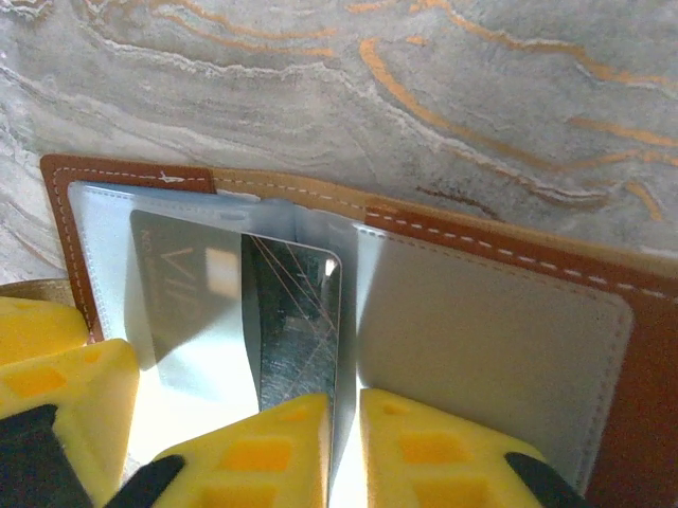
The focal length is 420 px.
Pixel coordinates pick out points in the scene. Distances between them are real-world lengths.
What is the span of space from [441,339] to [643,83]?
54 millimetres

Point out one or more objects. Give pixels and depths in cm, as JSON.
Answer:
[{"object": "grey card", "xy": [175, 296], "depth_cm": 10.0}, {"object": "dark card", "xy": [297, 318], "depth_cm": 9.0}]

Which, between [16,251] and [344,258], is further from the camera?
[16,251]

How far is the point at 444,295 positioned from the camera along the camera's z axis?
0.08 metres

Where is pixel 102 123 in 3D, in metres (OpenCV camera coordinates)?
(-0.062, -0.034, 0.107)

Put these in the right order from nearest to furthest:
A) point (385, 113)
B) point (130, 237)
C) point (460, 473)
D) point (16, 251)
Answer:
1. point (460, 473)
2. point (385, 113)
3. point (130, 237)
4. point (16, 251)

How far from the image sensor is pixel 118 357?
109 millimetres

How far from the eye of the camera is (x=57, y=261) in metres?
0.14

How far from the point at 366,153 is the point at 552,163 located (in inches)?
1.38

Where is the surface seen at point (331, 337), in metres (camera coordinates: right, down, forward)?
(-0.002, 0.018, 0.089)

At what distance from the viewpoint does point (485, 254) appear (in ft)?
0.23

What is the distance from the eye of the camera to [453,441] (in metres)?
0.07

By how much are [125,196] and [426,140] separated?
71mm

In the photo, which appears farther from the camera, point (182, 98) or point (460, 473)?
point (182, 98)

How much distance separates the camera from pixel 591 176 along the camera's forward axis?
7.2 centimetres

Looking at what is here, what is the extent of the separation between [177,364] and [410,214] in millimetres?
75

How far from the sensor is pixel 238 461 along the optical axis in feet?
0.23

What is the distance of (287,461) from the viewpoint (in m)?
0.07
